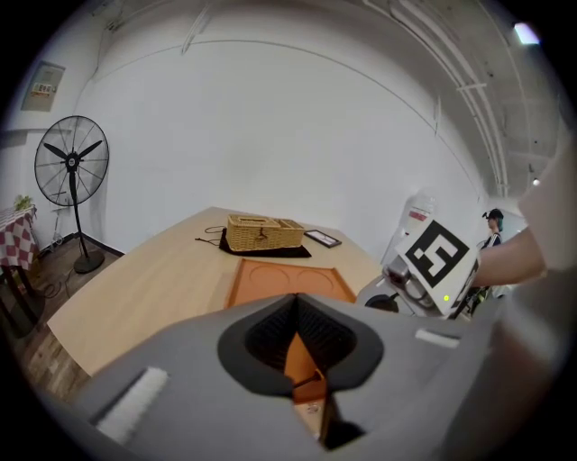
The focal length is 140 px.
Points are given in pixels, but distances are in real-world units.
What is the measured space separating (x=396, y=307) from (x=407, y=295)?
0.022m

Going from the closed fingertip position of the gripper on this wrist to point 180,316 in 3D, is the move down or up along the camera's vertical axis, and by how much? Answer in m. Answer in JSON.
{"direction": "down", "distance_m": 0.111}

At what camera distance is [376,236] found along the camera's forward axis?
1172 millimetres

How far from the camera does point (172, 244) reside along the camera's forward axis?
38.0 centimetres

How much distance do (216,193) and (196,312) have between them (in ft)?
2.799

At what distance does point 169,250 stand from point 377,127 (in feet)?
4.905

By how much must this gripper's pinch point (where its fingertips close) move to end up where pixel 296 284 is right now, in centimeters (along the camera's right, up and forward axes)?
(0.4, -6.2, 15.7)

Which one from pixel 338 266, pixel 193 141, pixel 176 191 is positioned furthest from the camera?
pixel 176 191

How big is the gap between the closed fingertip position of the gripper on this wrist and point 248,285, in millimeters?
158

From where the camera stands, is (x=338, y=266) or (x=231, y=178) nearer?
(x=338, y=266)

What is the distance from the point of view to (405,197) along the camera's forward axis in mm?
1081

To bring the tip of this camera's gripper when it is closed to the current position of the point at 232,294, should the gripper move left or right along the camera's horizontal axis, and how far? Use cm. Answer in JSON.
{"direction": "left", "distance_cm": 10.0}

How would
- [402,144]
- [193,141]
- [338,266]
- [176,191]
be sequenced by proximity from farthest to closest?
1. [402,144]
2. [176,191]
3. [193,141]
4. [338,266]

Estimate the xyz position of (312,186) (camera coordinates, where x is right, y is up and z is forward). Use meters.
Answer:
(0.157, 0.305, 0.945)

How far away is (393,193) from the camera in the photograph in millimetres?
1047

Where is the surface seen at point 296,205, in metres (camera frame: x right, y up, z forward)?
(0.041, 0.171, 0.975)

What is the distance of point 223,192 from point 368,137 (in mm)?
1176

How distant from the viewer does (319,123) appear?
797 millimetres

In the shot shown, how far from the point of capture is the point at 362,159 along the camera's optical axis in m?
0.918

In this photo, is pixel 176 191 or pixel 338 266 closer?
pixel 338 266

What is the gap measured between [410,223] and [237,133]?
163.0 cm

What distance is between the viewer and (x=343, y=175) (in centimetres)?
94.2

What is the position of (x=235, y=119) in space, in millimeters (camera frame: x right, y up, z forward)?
(-364, 734, 722)

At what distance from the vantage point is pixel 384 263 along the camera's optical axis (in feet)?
4.077

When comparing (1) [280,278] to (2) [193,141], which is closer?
(1) [280,278]

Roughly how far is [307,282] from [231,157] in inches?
35.70

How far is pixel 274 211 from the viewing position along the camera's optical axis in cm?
96.9
